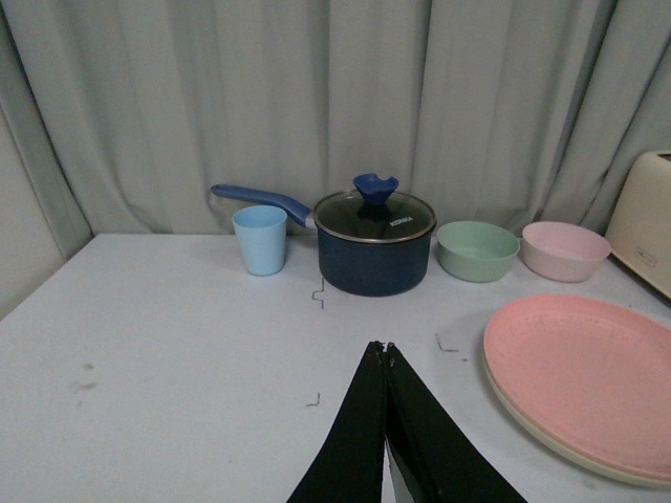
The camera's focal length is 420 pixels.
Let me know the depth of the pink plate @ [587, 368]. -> Somewhere near 17.2 in.
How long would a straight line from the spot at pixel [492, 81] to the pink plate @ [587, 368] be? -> That's roughly 14.5 in.
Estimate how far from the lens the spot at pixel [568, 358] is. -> It's 17.7 in away.
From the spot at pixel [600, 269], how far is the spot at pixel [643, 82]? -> My estimate is 10.4 in.
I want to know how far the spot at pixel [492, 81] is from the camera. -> Close to 21.4 in.
